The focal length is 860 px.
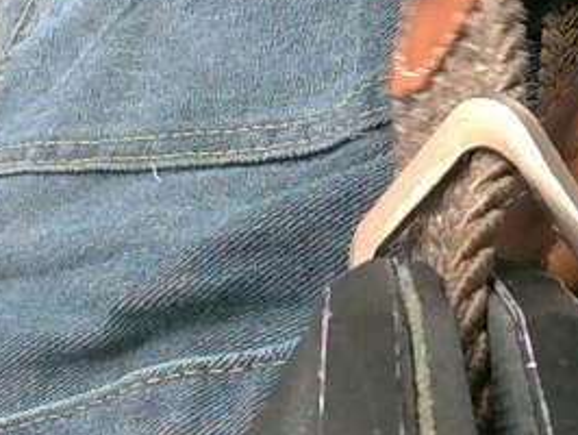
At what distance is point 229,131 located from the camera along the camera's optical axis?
0.209m

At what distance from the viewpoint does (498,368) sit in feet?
0.243

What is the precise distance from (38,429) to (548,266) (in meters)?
0.125

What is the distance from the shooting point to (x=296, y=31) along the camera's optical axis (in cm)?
21.6

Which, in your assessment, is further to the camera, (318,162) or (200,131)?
(200,131)

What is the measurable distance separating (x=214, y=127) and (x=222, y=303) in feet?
0.190

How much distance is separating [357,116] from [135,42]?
0.331 feet

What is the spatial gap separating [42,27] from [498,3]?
217 millimetres

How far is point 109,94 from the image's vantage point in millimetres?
250

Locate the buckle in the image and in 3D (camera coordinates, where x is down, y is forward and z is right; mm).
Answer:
(557,214), at (0, 90, 29)

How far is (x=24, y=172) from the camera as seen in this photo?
0.822ft

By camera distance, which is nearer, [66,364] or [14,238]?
[66,364]

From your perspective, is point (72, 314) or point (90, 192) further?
point (90, 192)

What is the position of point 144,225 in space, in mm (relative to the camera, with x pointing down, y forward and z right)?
(2, 204, -33)

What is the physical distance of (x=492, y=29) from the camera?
0.374 feet

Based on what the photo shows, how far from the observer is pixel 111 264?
0.200 metres

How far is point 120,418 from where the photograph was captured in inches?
6.68

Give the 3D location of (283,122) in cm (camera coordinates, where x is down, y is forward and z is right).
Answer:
(-2.1, 19.8, -0.1)
